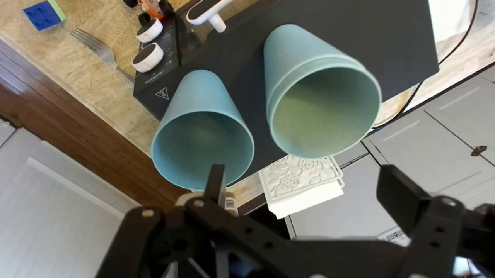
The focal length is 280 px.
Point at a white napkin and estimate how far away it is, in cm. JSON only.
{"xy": [301, 180], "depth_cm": 59.1}
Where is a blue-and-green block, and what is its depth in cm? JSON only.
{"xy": [45, 14], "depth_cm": 41.8}
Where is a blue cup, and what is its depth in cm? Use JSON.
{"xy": [203, 137], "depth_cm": 32.5}
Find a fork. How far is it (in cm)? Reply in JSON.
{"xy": [88, 39], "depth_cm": 47.8}
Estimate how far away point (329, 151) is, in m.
0.24
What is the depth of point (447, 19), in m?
0.55
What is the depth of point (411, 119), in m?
1.73
